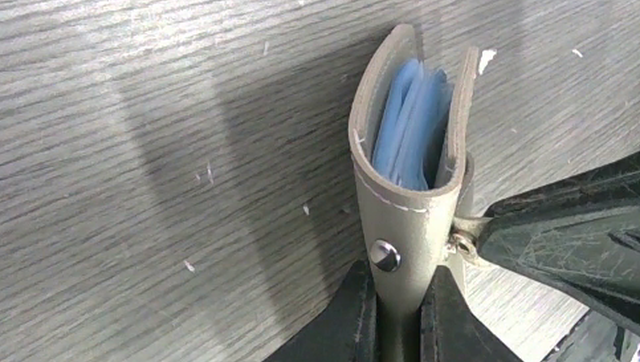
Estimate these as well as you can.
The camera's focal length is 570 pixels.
Estimate the camera's range to the surface at x=82, y=129. Round it. Write numbers in words. -> Twelve centimetres.
Would you say the surface at x=443, y=64 lies more than 30 centimetres from where the camera is? Yes or no? -> No.
Along the viewing direction, how far away is the surface at x=590, y=157? Round it. Write numbers in words. -> Twenty-seven centimetres.
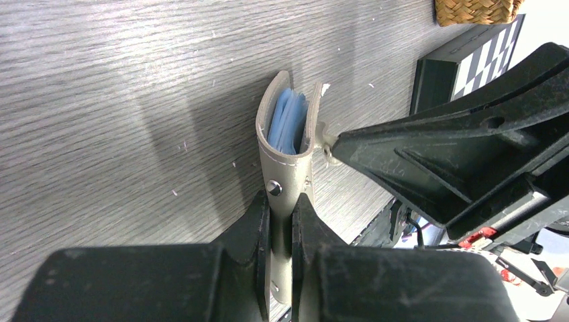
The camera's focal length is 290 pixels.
Estimate the camera's range to the surface at x=408, y=214. Round it. Write numbers in words. -> Forty-three centimetres.
Would you say the surface at x=73, y=48 lies more than 4 centimetres from where the camera is? Yes or no? -> Yes.
Along the viewing direction, how far away is the surface at x=379, y=152? Round it. Write numbers in words. -> Sixteen centimetres.
